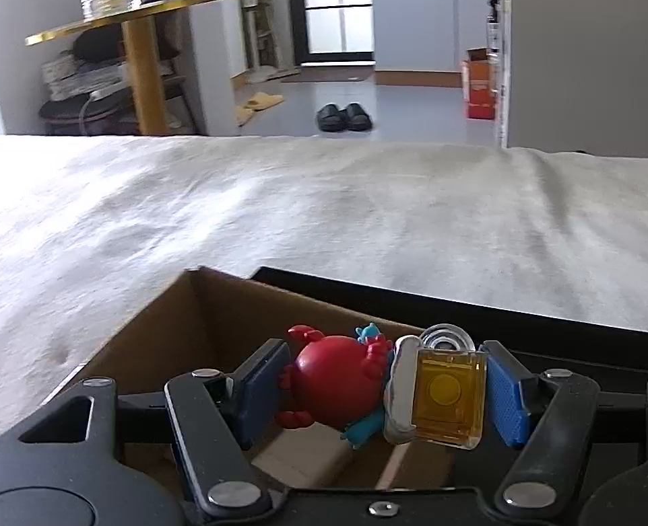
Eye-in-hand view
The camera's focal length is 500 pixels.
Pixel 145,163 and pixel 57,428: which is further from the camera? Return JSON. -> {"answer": "pixel 145,163"}
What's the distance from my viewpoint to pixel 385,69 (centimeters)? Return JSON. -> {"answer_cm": 270.3}
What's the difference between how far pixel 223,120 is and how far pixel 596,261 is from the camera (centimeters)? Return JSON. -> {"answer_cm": 154.6}
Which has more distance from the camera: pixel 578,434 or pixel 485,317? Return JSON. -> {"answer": "pixel 485,317"}
